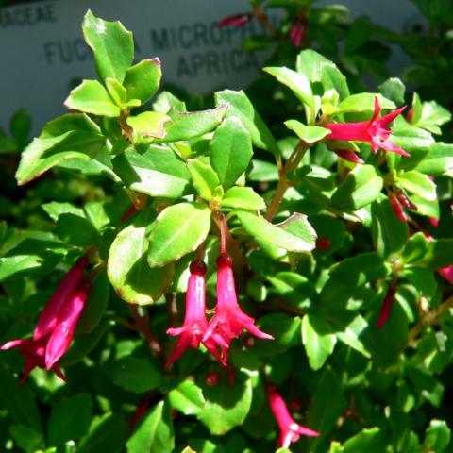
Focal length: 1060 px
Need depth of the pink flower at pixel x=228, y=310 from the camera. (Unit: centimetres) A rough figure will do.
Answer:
19 centimetres
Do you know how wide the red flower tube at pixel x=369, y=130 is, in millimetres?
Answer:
10 millimetres
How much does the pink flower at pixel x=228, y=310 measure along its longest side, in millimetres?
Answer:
18 millimetres
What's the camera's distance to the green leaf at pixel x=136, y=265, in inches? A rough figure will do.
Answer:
8 inches
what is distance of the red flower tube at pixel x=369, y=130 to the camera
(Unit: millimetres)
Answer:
189 millimetres
